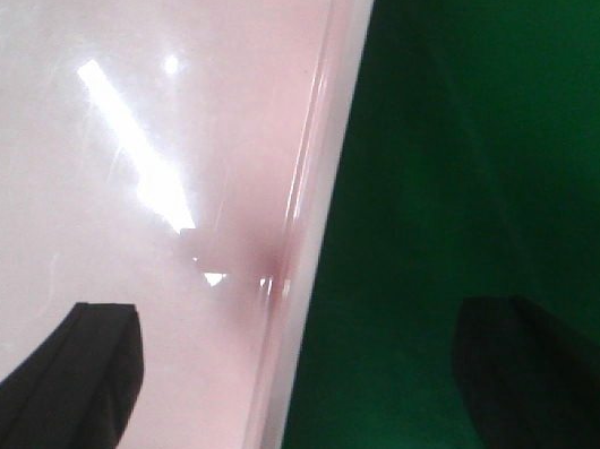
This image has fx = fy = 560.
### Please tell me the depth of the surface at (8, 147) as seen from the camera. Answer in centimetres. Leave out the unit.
21.4

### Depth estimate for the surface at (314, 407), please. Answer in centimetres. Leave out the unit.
22.3

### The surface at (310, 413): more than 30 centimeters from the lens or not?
No

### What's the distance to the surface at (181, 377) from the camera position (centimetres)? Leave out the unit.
21.5

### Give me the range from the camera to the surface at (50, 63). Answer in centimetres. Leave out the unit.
20.6

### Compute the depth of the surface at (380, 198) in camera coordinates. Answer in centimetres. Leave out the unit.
21.0

